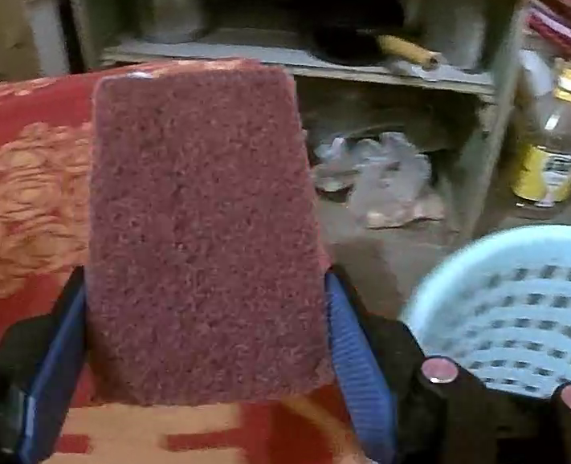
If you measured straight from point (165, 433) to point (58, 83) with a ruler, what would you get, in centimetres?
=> 36.7 centimetres
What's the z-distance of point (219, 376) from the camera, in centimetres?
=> 10.7 centimetres
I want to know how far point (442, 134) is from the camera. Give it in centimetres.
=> 99.6 centimetres
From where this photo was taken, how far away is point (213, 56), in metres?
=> 0.808 metres
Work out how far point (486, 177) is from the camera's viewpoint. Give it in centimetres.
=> 83.1 centimetres
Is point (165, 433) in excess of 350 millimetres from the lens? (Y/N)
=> N
